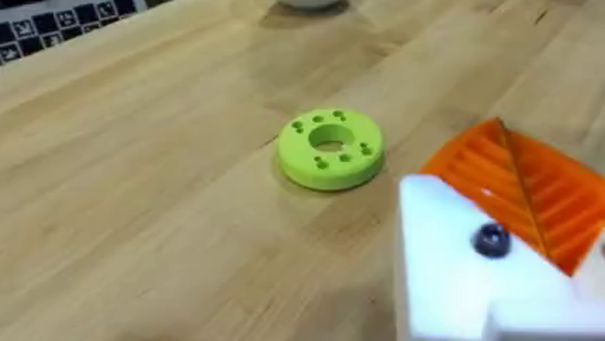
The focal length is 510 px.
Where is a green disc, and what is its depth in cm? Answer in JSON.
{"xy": [331, 138], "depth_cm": 44.7}
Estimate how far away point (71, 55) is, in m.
0.567
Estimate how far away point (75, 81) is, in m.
0.525
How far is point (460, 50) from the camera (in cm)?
60.1
